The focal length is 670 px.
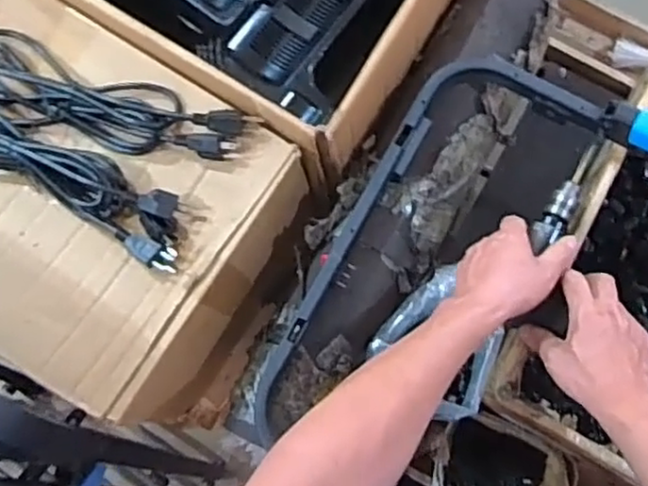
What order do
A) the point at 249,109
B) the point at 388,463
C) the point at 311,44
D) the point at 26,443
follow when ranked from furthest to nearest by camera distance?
the point at 311,44 → the point at 249,109 → the point at 26,443 → the point at 388,463

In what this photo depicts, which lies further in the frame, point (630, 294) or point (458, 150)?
point (630, 294)

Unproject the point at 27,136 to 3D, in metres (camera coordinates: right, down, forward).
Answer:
(-0.310, -0.111, 0.767)

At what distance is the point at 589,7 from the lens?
0.993 m

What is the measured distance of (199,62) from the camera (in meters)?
0.731

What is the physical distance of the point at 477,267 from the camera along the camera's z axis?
2.155 feet

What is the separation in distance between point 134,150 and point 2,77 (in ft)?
0.524

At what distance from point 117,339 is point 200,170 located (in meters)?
0.191

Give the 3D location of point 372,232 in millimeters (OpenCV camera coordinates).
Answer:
(54, -11, 738)

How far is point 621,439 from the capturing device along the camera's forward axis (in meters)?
0.560

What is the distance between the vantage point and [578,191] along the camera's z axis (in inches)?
27.72

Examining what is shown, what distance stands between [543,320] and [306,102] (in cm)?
37.4

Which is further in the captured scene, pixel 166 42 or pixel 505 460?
pixel 505 460

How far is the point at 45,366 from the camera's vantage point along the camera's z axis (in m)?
0.701

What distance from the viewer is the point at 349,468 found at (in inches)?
19.20

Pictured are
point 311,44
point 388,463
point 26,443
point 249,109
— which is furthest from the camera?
point 311,44

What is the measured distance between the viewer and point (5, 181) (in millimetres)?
757

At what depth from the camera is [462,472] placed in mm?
857

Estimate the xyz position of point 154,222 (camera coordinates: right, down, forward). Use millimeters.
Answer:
(-168, -20, 709)

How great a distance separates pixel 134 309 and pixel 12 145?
206 millimetres

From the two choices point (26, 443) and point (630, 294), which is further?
point (630, 294)

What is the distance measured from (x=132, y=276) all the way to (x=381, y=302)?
0.262 metres

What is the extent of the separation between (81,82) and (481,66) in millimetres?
429
